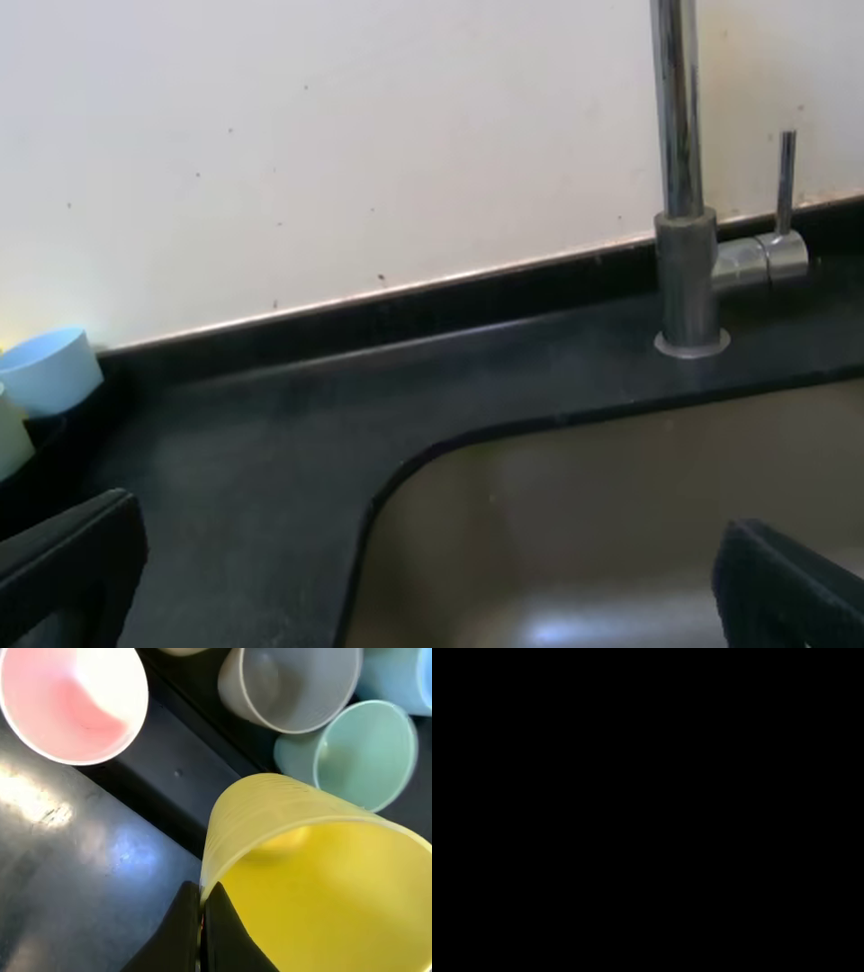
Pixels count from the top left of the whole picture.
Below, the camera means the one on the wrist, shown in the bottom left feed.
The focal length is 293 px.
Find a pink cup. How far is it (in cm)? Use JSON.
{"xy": [72, 702], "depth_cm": 21.7}
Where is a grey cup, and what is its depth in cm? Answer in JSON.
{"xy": [291, 684], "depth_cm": 24.7}
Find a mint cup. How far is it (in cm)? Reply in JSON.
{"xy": [358, 755], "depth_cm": 23.7}
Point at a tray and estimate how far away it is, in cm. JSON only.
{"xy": [173, 801], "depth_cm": 26.6}
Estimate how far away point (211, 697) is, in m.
0.255
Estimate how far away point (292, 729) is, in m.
0.196
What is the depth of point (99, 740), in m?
0.193
